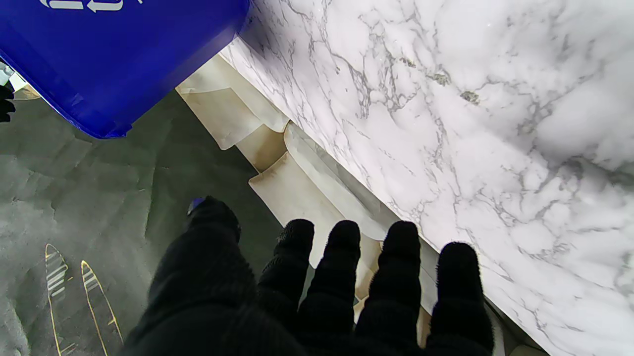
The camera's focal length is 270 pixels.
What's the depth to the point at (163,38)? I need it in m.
0.302

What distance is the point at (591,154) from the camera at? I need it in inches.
5.9

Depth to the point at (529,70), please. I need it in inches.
5.8

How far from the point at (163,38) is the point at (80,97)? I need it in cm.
10.7

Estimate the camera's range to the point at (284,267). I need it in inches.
5.0

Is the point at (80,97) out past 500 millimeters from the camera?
No.

